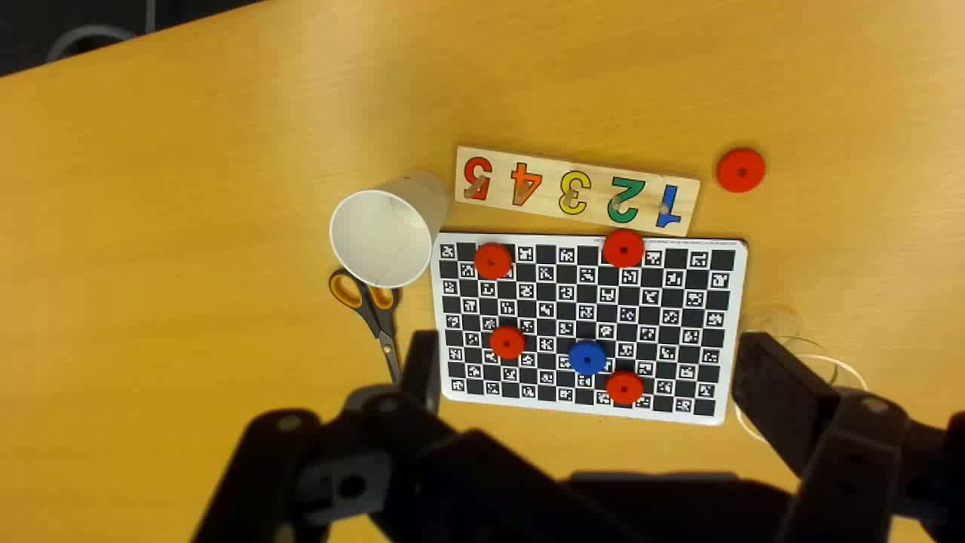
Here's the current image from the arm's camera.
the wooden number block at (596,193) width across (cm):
5
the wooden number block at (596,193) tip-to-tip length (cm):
22
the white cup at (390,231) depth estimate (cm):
53
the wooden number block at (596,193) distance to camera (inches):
19
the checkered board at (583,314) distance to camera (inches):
22
